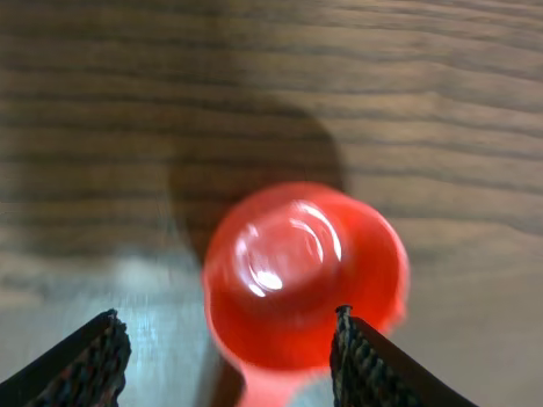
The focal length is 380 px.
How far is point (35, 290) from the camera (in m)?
0.132
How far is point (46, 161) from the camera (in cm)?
12.5
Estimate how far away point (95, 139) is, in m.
0.127
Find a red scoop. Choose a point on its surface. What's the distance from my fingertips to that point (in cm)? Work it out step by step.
Where the fingertips would meet: at (229, 338), depth ~ 9.5 cm
Red scoop: at (305, 274), depth ~ 13.9 cm
Forward = object depth - fingertip depth = 13.9 - 9.5 = 4.4 cm
Right of the fingertips ~ 2.8 cm
Down from the fingertips ~ -0.8 cm
Distance = sqrt(forward**2 + right**2 + down**2) = sqrt(4.4**2 + 2.8**2 + (-0.8)**2) = 5.3 cm
